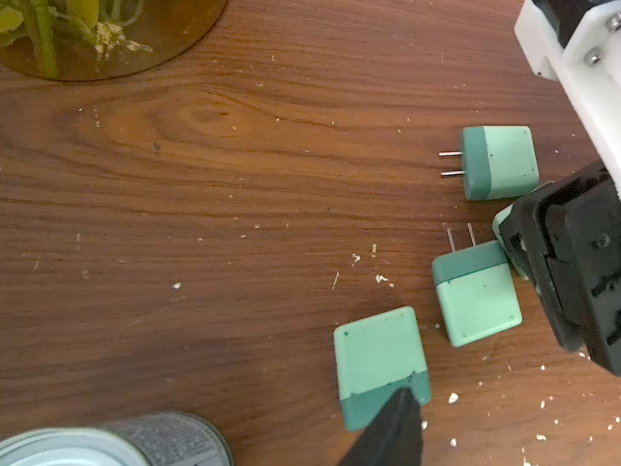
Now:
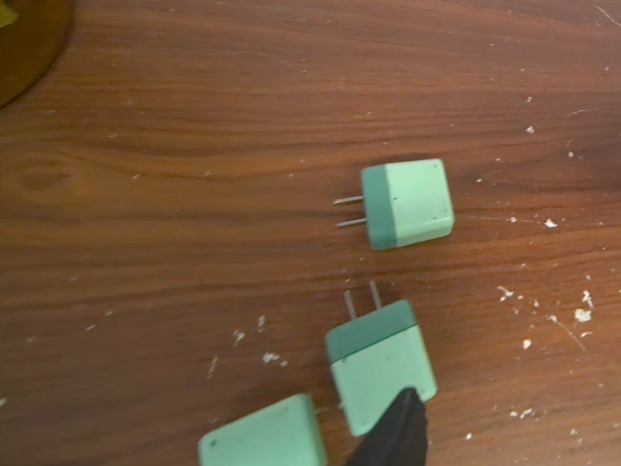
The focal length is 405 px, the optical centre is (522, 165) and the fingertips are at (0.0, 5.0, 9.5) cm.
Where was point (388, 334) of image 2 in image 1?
[484, 266]
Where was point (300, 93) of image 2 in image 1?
[407, 63]
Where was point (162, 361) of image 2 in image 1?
[297, 270]
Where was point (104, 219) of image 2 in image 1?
[253, 151]
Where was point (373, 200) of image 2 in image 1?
[472, 155]
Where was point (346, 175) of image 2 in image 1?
[444, 135]
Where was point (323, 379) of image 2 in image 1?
[423, 301]
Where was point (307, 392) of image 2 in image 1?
[413, 308]
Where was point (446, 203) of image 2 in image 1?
[533, 164]
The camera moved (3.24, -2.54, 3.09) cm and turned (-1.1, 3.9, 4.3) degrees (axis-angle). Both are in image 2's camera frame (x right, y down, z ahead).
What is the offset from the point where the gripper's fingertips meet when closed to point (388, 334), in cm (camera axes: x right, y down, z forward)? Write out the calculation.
In image 1: (484, 266)
Lens distortion: small
With the camera's turn undone = (484, 266) rotated by (1.1, -3.9, -4.3) degrees = (464, 262)
Parallax in x = 464 - 388 = 76 px
Pixels from centre = 464 - 522 = -58 px
Depth = (focal length * move right - pixels from centre * move ahead) / parallax = (405 * 3.24 - (-58) * 3.09) / 76 = (1312.2 - (-179.22)) / 76 = 1491.42 / 76 = 19.6 cm
Right of the camera ~ -6.5 cm
Down from the camera ~ 7.6 cm
From the fingertips = (right, down, depth) - fingertips = (-6.5, 7.6, 19.6) - (0.0, 5.0, 9.5) = (-6.5, 2.6, 10.1) cm
Would the fingertips close on that exact spot? no
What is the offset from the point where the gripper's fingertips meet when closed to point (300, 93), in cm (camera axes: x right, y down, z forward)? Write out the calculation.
In image 1: (407, 63)
Lens distortion: small
With the camera's turn undone = (407, 63) rotated by (1.1, -3.9, -4.3) degrees = (368, 62)
Parallax in x = 368 - 300 = 68 px
Pixels from centre = 368 - 522 = -154 px
Depth = (focal length * move right - pixels from centre * move ahead) / parallax = (405 * 3.24 - (-154) * 3.09) / 68 = (1312.2 - (-475.86)) / 68 = 1788.06 / 68 = 26.3 cm
Right of the camera ~ -14.5 cm
Down from the camera ~ -4.4 cm
From the fingertips = (right, down, depth) - fingertips = (-14.5, -4.4, 26.3) - (0.0, 5.0, 9.5) = (-14.5, -9.4, 16.8) cm
Would the fingertips close on that exact spot? no
